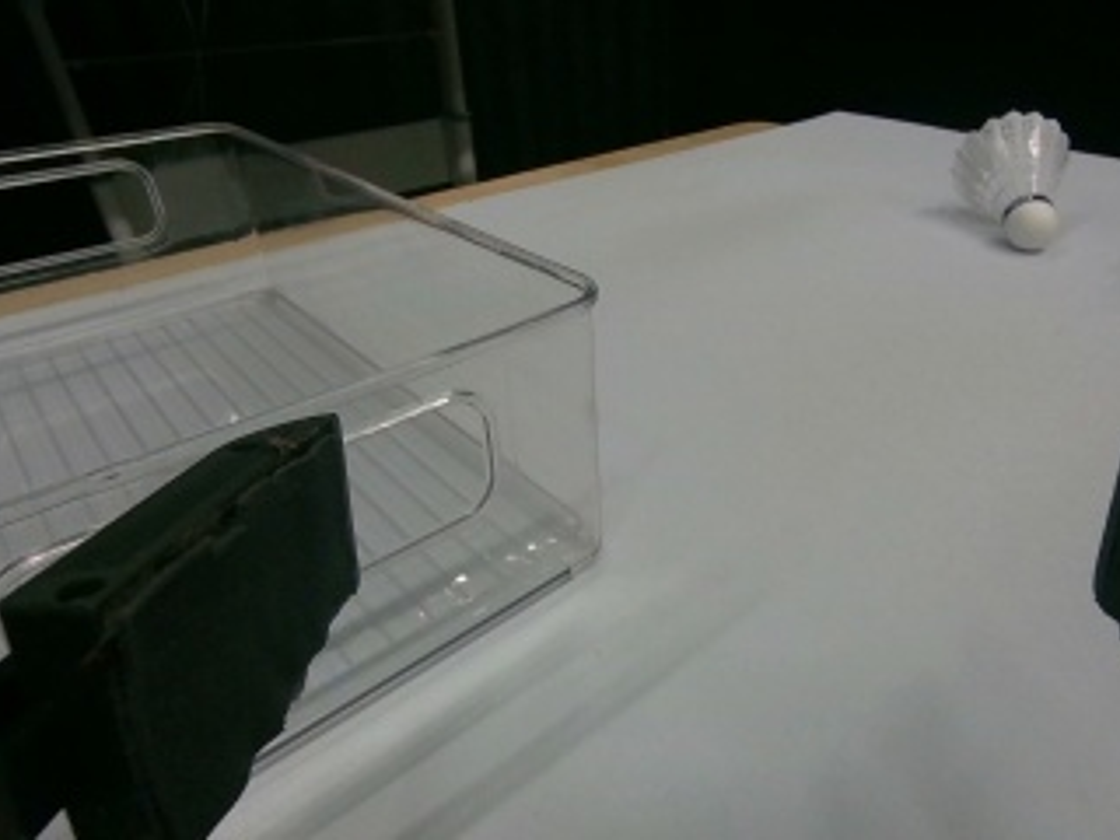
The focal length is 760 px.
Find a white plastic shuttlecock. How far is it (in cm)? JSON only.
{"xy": [1013, 152], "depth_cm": 41.7}
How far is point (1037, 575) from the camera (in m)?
0.204
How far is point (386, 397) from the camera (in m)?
0.139
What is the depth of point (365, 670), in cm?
16.6
